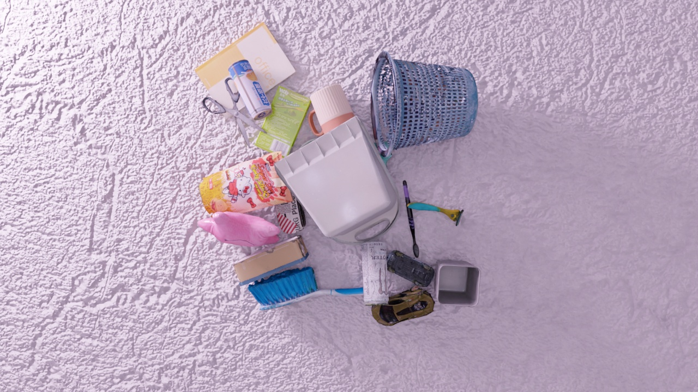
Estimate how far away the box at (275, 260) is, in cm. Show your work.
Edges: (237, 275), (305, 245)
Actual span ~ 17.6 cm
Span in pixels = sqrt((305 - 237)**2 + (275 - 245)**2) = 74 px
Focal length ~ 500 px
Depth = focal length * actual span / span in pixels = 500 * 17.6 / 74 = 118.9 cm
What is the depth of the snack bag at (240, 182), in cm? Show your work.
Edges: (202, 201), (283, 181)
Actual span ~ 19.6 cm
Span in pixels = sqrt((283 - 202)**2 + (201 - 181)**2) = 83 px
Depth = focal length * actual span / span in pixels = 500 * 19.6 / 83 = 118.1 cm
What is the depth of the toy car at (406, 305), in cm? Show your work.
Edges: (374, 318), (430, 294)
Actual span ~ 14.5 cm
Span in pixels = sqrt((430 - 374)**2 + (318 - 294)**2) = 61 px
Depth = focal length * actual span / span in pixels = 500 * 14.5 / 61 = 118.9 cm
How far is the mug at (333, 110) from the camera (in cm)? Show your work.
Edges: (308, 122), (349, 103)
Actual span ~ 10.5 cm
Span in pixels = sqrt((349 - 308)**2 + (122 - 103)**2) = 45 px
Depth = focal length * actual span / span in pixels = 500 * 10.5 / 45 = 116.7 cm
